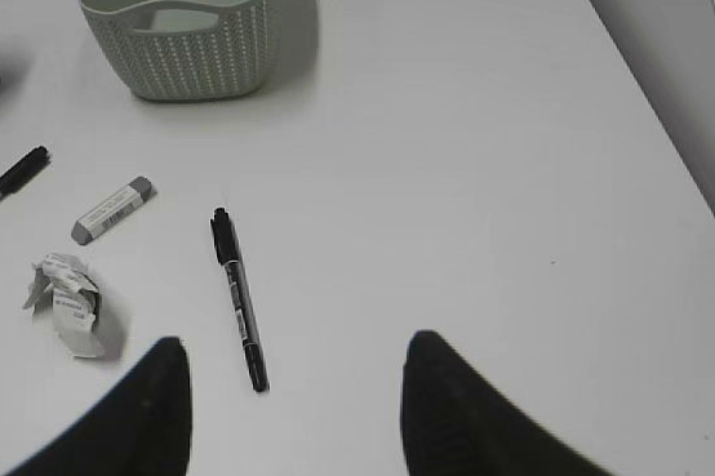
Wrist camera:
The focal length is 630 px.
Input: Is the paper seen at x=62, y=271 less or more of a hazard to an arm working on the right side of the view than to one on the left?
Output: less
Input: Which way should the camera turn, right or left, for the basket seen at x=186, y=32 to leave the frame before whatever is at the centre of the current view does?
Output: right
